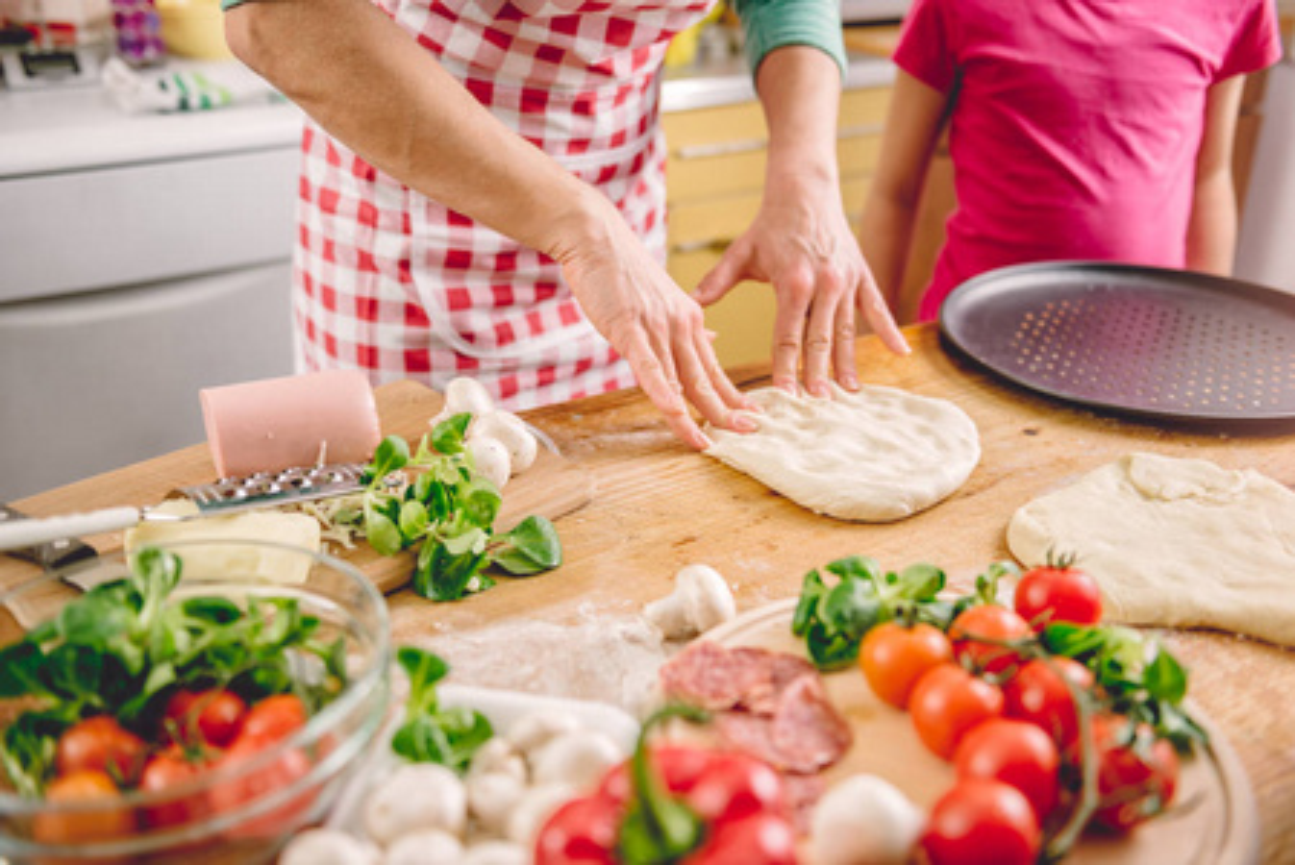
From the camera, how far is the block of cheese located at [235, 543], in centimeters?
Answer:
81.4 cm
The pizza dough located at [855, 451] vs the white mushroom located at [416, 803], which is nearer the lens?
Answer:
the white mushroom
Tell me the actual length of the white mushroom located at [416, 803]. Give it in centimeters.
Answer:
4.8 cm
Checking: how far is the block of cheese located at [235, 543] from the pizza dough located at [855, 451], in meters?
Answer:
0.507 m
